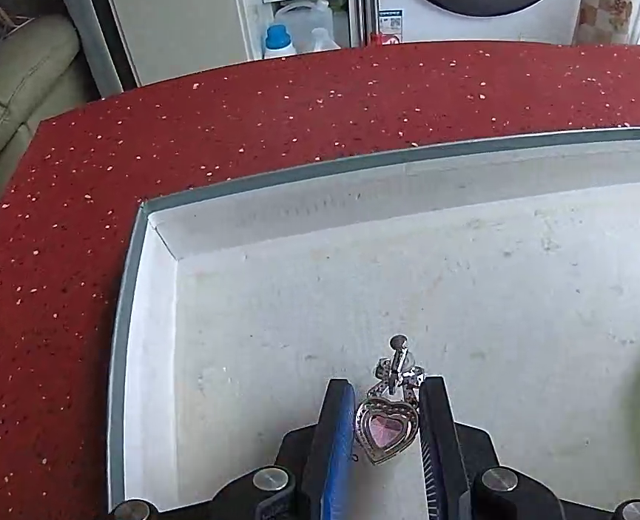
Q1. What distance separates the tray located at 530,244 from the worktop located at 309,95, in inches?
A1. 6.4 in

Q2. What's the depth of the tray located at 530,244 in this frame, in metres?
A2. 0.172 m

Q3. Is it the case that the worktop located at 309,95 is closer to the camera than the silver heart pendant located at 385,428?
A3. No

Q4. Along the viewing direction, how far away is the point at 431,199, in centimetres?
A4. 18.3 cm

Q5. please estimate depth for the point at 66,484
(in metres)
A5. 0.141 m

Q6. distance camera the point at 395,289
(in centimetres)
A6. 16.7 cm

